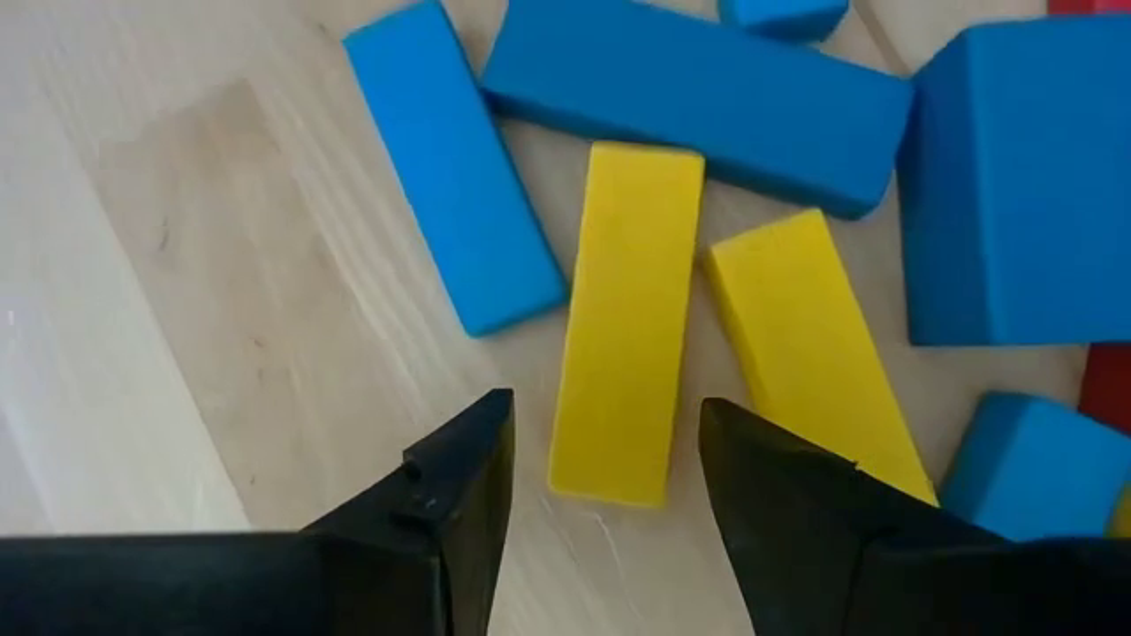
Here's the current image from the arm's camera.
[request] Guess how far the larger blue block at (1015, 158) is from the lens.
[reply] Somewhere near 0.102 meters.
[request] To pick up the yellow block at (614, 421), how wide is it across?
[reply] Around 0.024 meters, I'd say.
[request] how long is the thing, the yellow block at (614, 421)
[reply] close to 0.073 meters
